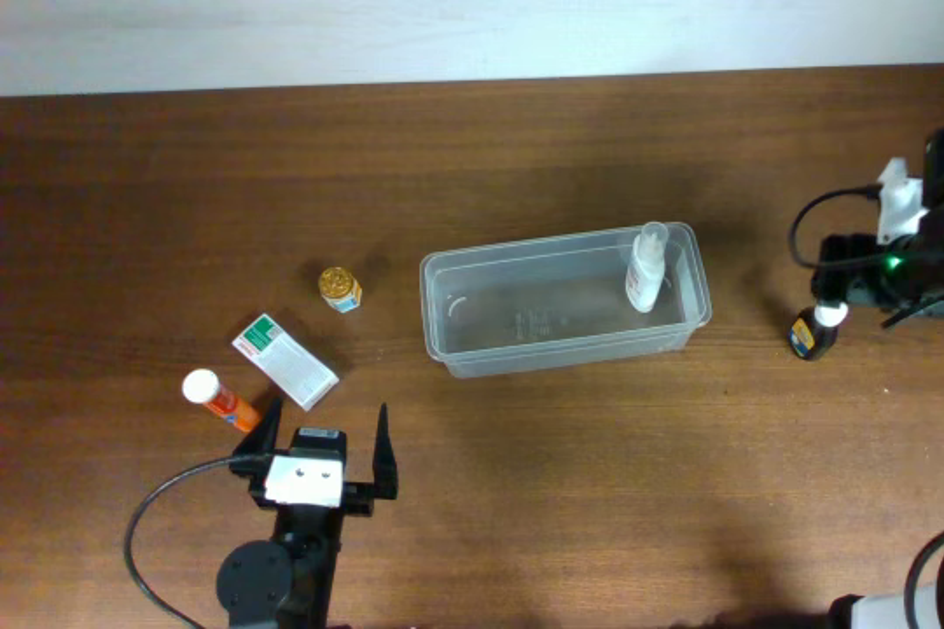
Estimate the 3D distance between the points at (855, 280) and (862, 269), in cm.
1.2
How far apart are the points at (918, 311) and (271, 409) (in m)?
0.60
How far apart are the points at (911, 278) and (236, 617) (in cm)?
58.8
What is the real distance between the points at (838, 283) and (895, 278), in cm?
5.9
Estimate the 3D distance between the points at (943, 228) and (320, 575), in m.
0.56
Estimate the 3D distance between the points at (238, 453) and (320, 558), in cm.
11.7
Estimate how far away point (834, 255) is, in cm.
73.7
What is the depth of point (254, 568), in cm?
59.2
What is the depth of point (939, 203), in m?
0.64
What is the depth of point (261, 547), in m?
0.60
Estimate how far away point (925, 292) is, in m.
0.67
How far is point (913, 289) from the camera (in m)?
0.67
